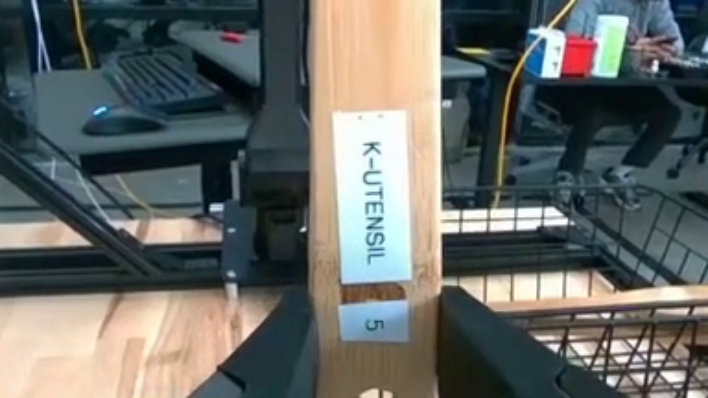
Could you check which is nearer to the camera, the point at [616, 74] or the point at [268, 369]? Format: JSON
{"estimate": "point at [268, 369]"}
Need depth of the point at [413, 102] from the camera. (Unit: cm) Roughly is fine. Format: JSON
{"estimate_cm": 10}
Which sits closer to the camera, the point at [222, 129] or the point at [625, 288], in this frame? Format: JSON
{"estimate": "point at [625, 288]"}
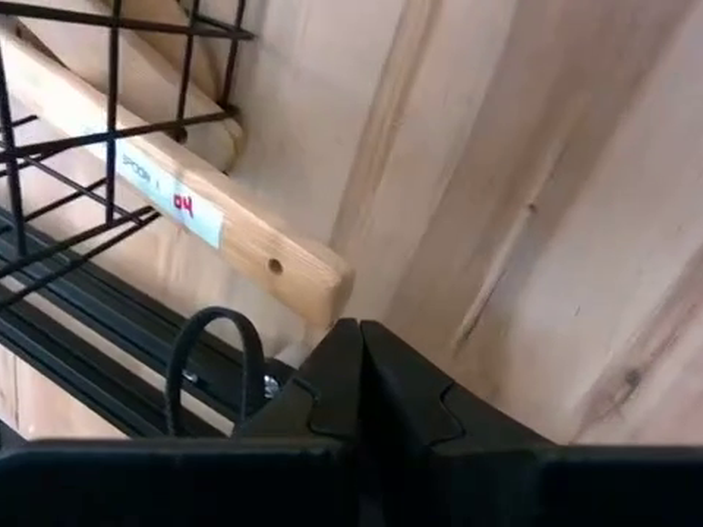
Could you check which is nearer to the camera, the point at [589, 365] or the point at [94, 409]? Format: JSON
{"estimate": "point at [589, 365]"}
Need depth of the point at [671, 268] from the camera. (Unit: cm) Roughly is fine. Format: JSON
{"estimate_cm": 14}
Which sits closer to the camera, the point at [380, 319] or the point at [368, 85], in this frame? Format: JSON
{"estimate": "point at [368, 85]"}
